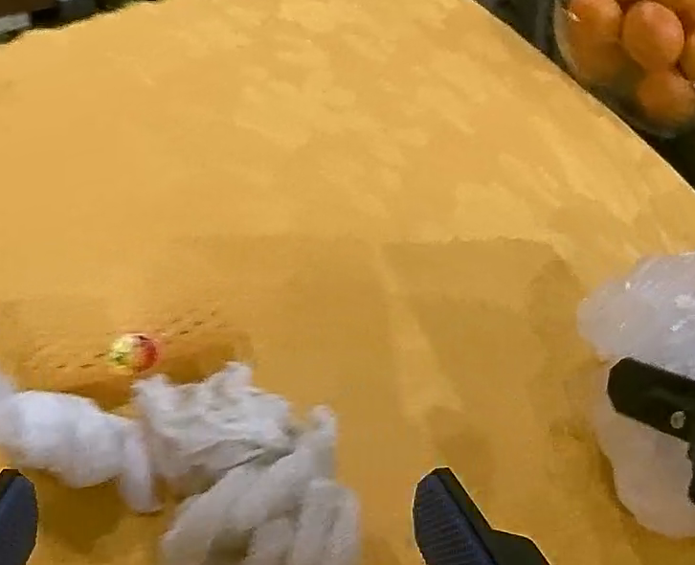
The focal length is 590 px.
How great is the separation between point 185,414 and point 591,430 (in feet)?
0.518

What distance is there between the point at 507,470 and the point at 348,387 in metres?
0.067

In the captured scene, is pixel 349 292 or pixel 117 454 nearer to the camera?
pixel 117 454

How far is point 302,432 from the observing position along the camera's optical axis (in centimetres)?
15.6

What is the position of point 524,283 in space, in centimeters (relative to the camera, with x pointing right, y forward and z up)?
(8.4, 27.1, 0.0)

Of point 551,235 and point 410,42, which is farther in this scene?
point 410,42

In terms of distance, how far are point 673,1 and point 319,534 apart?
0.419m

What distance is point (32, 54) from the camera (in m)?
0.392

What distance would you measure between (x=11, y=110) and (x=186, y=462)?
0.976ft

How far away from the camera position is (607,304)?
0.627ft

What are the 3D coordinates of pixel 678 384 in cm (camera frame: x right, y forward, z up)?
(10.2, 15.8, -2.8)

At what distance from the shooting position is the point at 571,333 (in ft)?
0.830

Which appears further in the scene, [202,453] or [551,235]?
[551,235]

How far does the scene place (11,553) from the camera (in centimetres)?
8.3

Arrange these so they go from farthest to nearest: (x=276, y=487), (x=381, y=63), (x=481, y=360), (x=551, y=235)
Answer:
1. (x=381, y=63)
2. (x=551, y=235)
3. (x=481, y=360)
4. (x=276, y=487)

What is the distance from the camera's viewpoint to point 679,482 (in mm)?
162

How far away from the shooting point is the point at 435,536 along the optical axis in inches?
4.11

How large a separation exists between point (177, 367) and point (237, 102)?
208 mm

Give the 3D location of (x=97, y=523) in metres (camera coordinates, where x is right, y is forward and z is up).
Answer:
(-0.077, 0.163, -0.076)

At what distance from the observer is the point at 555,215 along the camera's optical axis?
313 millimetres

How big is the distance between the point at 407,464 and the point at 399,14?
439 millimetres

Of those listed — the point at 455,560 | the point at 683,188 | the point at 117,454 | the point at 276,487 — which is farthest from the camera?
the point at 683,188

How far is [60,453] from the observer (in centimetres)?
15.1
